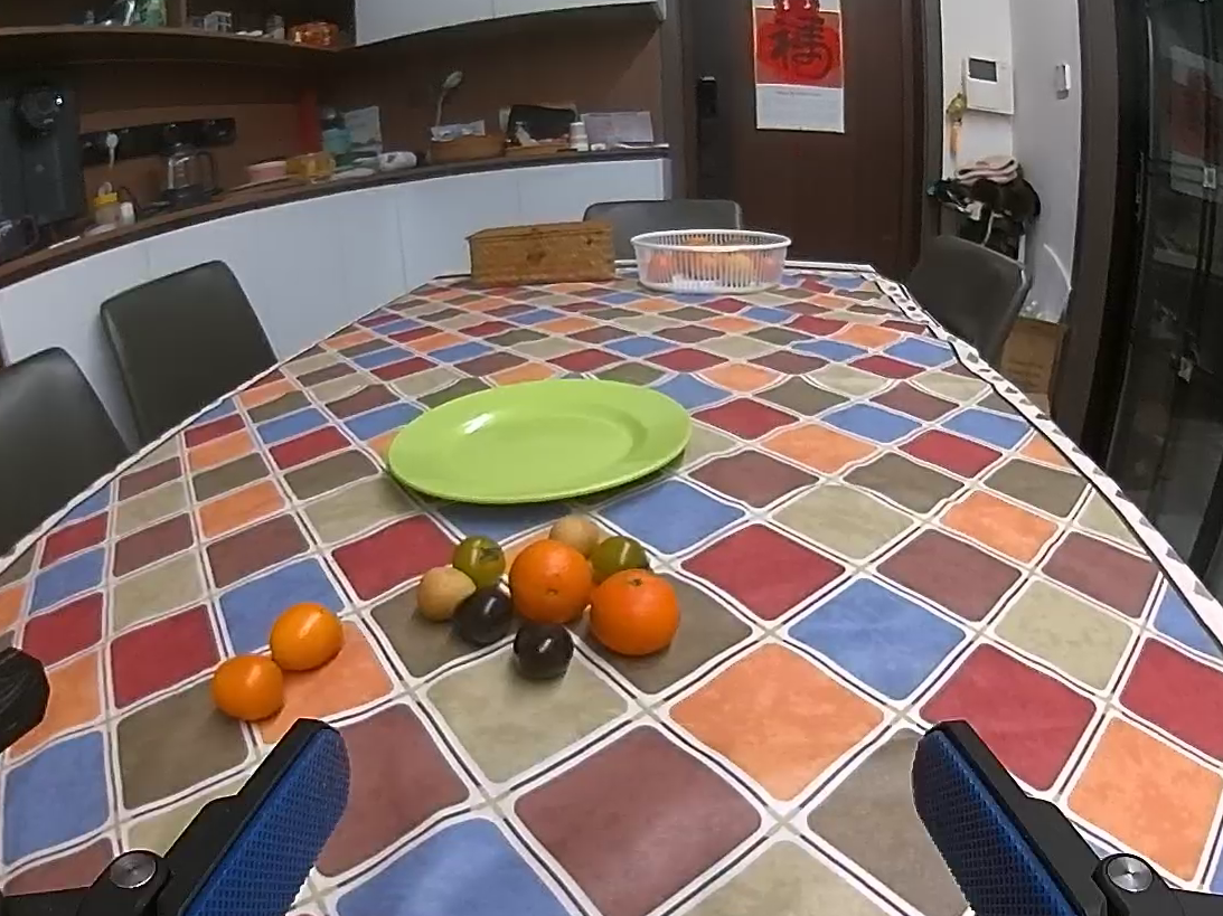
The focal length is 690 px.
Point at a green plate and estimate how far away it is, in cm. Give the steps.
Pixel: (549, 437)
Opposite edges: (389, 460), (689, 421)
Apparent size = √((689 - 389)² + (460 - 421)²) = 303 px
Physical size ≈ 21.8 cm
Distance from the camera = focal length · physical size / apparent size = 690 · 21.8 / 303 = 49.6 cm
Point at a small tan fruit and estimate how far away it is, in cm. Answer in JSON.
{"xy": [443, 588], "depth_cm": 32.4}
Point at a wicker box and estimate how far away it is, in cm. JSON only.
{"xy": [537, 251], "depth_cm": 112.3}
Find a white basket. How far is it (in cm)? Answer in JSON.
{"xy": [692, 261], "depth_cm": 97.4}
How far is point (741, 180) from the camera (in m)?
2.34
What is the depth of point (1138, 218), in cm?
141.6
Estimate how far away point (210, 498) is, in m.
0.47
